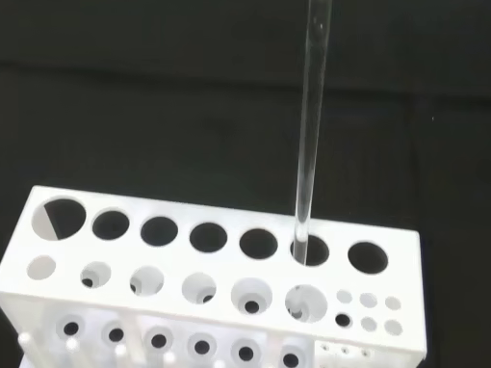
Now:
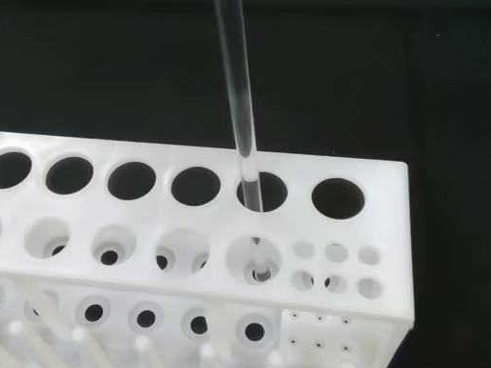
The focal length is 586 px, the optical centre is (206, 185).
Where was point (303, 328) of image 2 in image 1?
[332, 358]
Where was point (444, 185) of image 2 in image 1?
[439, 245]
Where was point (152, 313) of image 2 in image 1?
[206, 343]
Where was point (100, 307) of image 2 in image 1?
[164, 337]
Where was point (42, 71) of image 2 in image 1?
[103, 134]
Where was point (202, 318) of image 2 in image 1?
[248, 348]
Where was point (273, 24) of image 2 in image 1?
[296, 103]
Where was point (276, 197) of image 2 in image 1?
[318, 254]
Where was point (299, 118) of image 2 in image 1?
[321, 184]
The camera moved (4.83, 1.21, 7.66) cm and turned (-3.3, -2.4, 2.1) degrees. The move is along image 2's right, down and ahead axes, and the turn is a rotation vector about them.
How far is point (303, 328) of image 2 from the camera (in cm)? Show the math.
Match in image 1: (332, 358)
Lens distortion: small
Without the rotation = (332, 358) rotated by (3.3, 2.4, -2.1) degrees = (361, 318)
Shift in x = 361 − 303 = 58 px
Pixels from centre = 361 − 206 = 155 px
Depth = (focal length × move right − pixels from centre × move ahead) / shift = (586 × 4.83 − 155 × 7.66) / 58 = (2830.38 − 1187.3) / 58 = 1643.08 / 58 = 28.3 cm
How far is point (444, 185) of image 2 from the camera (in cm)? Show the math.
Match in image 1: (439, 245)
Lens distortion: small
Without the rotation = (439, 245) rotated by (3.3, 2.4, -2.1) degrees = (468, 203)
Shift in x = 468 − 444 = 24 px
Pixels from centre = 468 − 206 = 262 px
Depth = (focal length × move right − pixels from centre × move ahead) / shift = (586 × 4.83 − 262 × 7.66) / 24 = (2830.38 − 2006.92) / 24 = 823.46 / 24 = 34.3 cm
